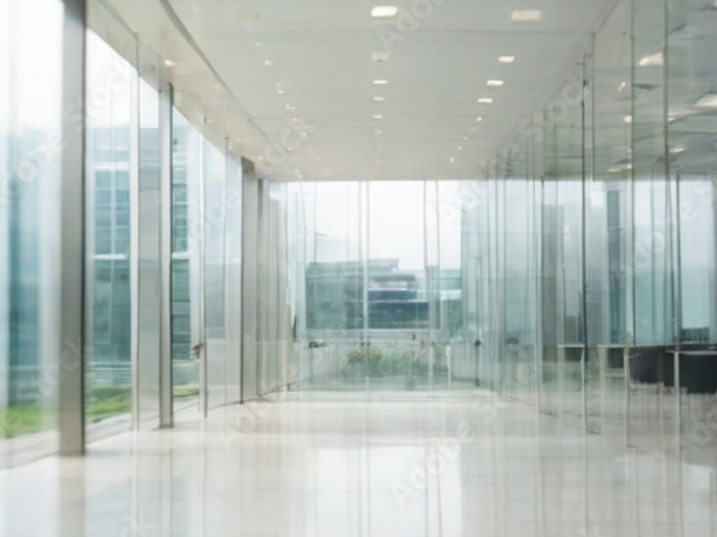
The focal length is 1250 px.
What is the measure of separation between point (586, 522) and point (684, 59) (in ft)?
17.5

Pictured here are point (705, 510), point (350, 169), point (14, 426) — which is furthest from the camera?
point (350, 169)

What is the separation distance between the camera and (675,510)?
855cm

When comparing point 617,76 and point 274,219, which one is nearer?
point 617,76

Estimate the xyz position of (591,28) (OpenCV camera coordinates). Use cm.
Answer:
(241, -249, 1287)

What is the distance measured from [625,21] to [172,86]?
21.9 feet

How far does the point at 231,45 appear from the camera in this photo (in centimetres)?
1382

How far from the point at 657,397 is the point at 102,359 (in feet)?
19.4

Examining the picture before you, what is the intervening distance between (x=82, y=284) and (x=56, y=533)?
529 cm

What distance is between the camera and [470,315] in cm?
2412

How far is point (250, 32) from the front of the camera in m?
13.1

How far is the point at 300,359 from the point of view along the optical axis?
25.0 meters

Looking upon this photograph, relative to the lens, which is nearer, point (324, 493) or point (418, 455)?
point (324, 493)

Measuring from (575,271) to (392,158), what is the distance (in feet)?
22.7

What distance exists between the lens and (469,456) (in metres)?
12.0

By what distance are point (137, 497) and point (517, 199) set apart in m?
12.5

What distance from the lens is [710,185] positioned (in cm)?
1167

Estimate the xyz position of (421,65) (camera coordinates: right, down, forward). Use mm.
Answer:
(741, -2392, 14632)

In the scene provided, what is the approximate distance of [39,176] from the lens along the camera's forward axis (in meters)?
12.1

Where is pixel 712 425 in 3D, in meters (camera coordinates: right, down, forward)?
(3.23, 1.43, 11.44)

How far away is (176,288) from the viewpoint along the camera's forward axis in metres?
17.2

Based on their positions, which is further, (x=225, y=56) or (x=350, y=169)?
(x=350, y=169)

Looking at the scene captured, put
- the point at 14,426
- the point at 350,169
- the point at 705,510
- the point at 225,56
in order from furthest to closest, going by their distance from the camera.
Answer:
the point at 350,169
the point at 225,56
the point at 14,426
the point at 705,510
